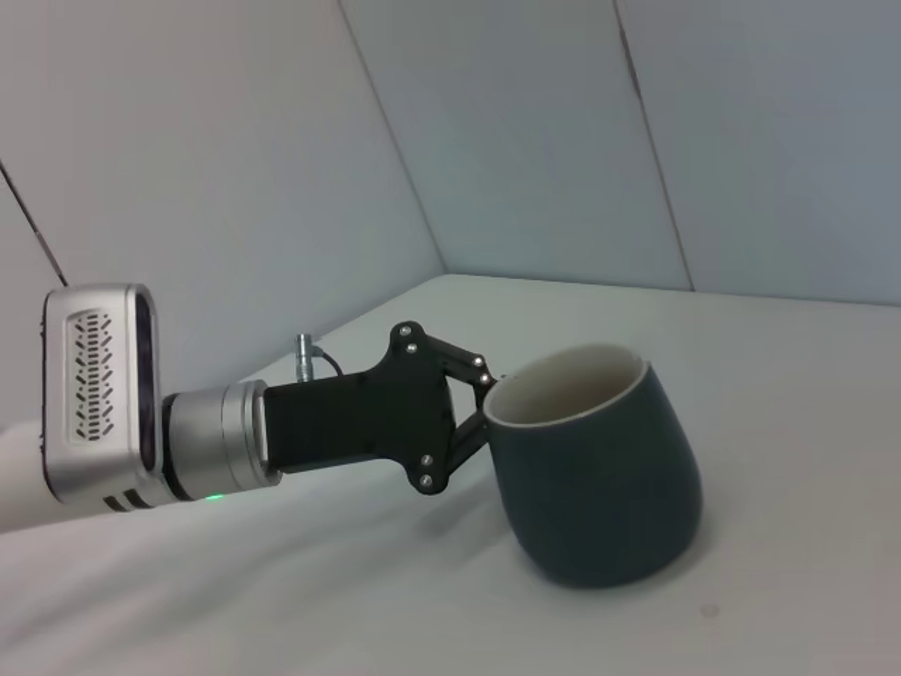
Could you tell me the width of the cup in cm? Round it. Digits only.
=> 9
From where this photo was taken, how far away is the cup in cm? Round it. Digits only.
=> 37
